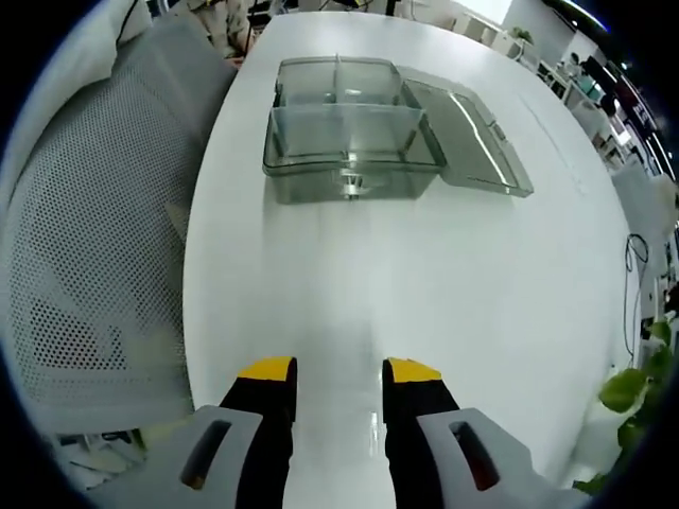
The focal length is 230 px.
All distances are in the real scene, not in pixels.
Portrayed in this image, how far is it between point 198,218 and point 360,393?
0.580ft

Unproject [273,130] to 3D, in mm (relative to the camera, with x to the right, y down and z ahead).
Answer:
(-46, -89, 131)

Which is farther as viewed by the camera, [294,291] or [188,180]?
[188,180]

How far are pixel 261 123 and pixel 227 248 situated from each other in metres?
0.133

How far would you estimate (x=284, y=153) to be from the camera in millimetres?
168

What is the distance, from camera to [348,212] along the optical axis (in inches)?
6.37

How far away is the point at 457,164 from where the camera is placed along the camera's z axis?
0.150 m

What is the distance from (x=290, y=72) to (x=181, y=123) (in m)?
0.129

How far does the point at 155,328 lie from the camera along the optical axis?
0.116m

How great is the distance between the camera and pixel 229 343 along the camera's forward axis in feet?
0.430

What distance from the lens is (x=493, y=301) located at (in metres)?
0.150

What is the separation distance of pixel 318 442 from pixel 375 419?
42mm

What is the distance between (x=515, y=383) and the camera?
130 mm

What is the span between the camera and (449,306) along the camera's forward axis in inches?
5.77

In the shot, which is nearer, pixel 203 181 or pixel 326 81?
pixel 203 181

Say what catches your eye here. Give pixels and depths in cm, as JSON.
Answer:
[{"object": "box", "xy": [345, 142], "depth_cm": 16.7}]

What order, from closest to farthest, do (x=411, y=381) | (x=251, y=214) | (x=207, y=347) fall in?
(x=411, y=381) < (x=207, y=347) < (x=251, y=214)

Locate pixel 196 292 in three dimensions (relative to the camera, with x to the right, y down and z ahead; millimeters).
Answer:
(-104, 23, 138)
